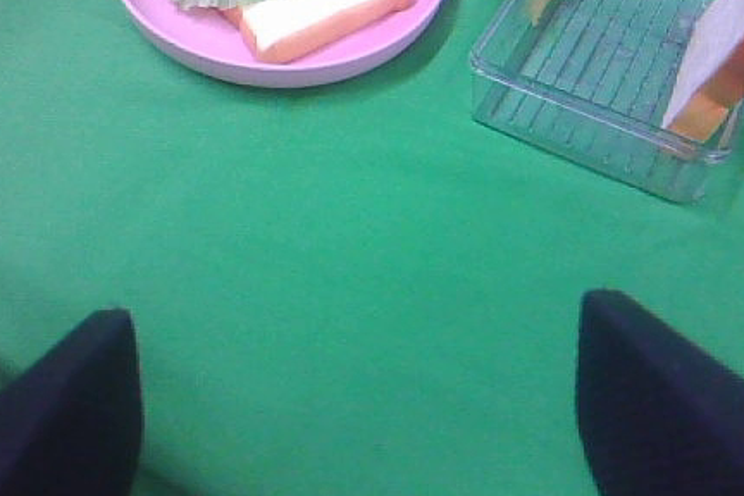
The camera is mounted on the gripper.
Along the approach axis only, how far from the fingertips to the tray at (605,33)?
Approx. 0.405 m.
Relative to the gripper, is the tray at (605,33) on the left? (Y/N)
N.
